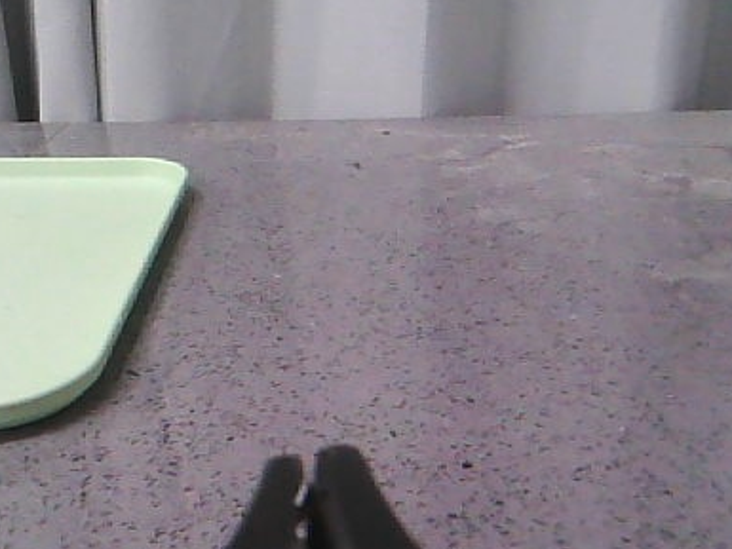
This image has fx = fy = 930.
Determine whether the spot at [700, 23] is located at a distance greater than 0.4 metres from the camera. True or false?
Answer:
True
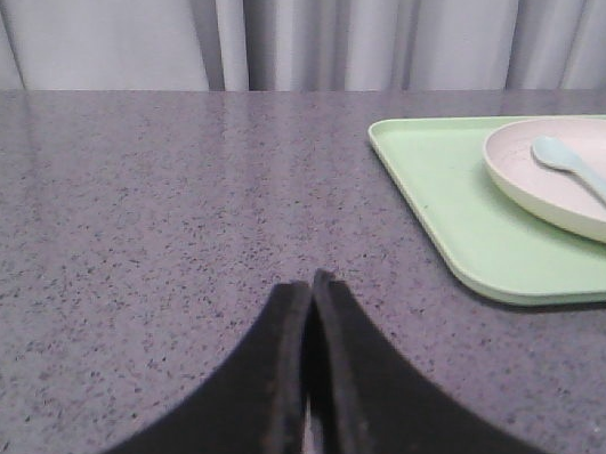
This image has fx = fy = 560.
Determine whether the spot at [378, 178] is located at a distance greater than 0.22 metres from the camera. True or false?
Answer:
True
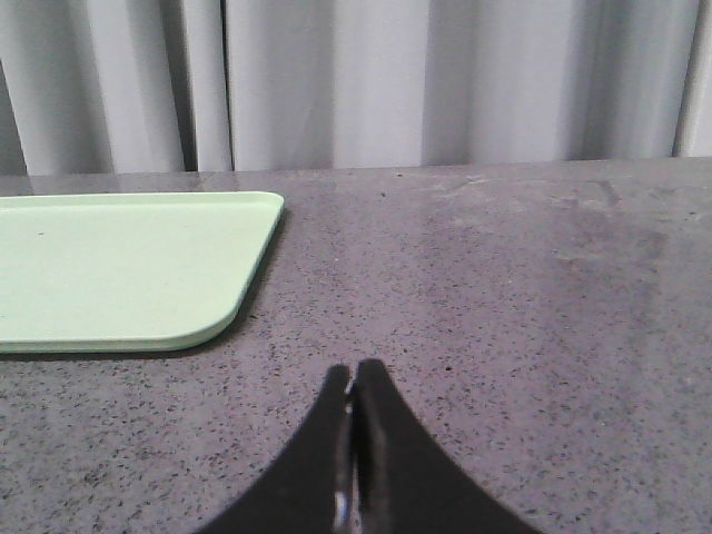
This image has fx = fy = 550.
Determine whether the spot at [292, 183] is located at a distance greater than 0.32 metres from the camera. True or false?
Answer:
True
